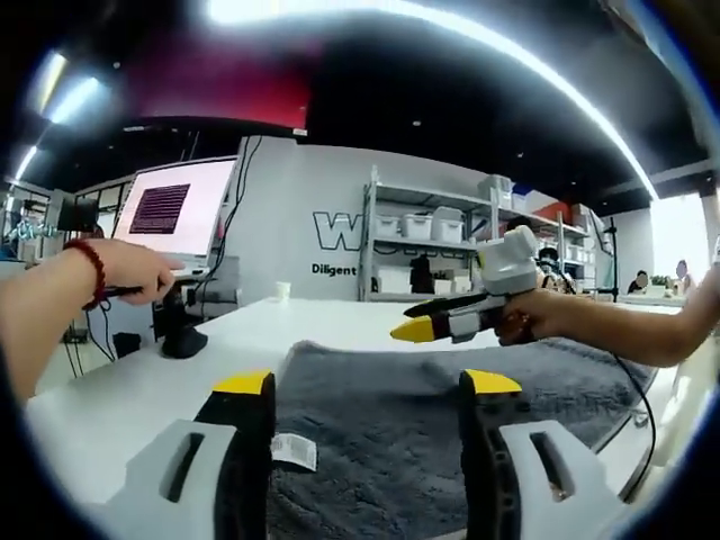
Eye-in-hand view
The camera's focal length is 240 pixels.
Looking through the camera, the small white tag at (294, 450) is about 0.13 meters away.
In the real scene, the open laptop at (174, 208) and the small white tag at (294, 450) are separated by 0.49 meters, point to point.
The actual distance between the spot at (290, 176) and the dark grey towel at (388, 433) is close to 2.99 meters.
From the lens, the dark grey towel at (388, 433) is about 0.17 meters away.
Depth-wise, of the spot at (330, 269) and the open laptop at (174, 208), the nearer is the open laptop at (174, 208).
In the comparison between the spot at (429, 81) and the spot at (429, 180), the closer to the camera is the spot at (429, 81).
